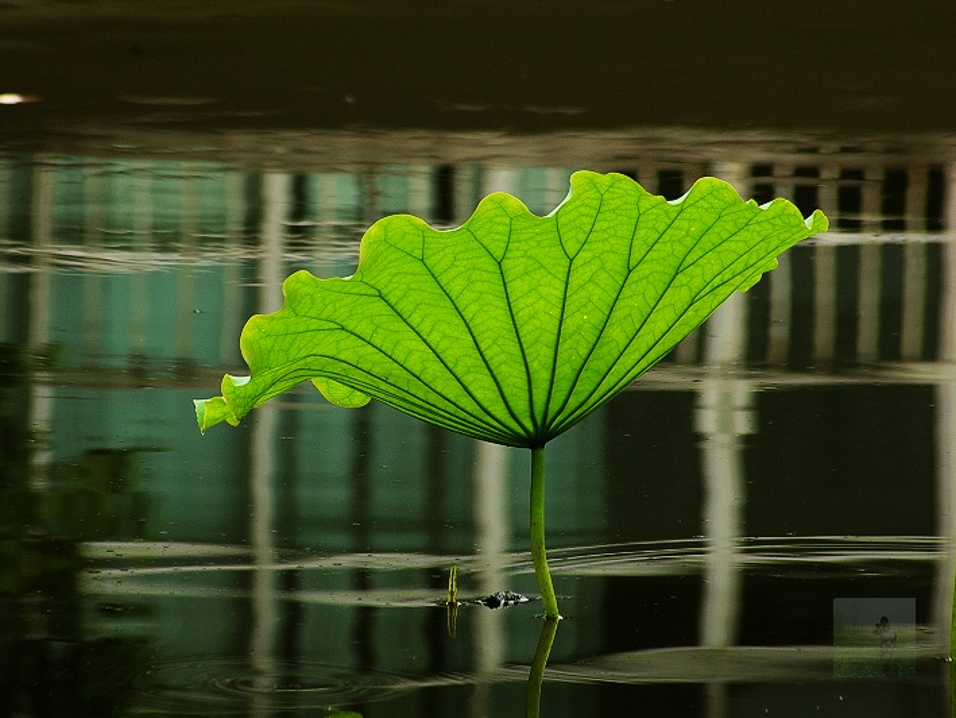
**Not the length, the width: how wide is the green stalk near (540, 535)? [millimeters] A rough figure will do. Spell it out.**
Eight millimetres.

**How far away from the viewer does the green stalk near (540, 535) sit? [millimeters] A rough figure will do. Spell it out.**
One thousand one hundred sixty-four millimetres.

